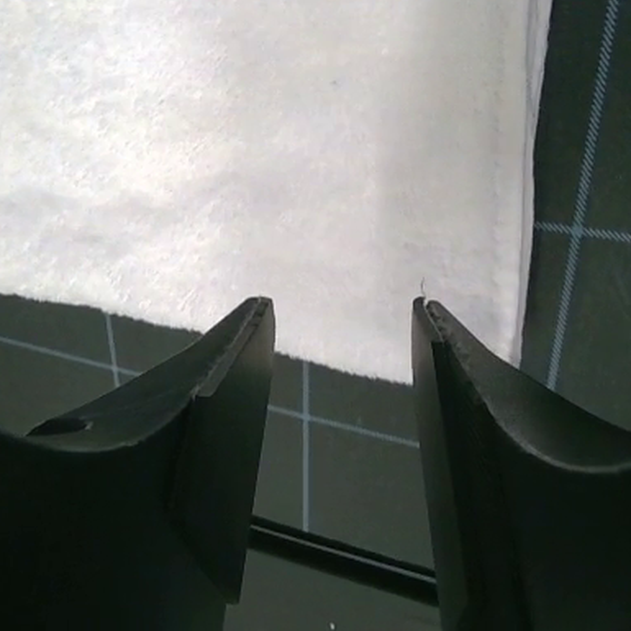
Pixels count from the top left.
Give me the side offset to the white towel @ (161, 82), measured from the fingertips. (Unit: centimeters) 7.1 centimeters to the left.
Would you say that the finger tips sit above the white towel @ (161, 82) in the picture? No.
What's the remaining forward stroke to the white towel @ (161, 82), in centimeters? 12.0 centimeters.
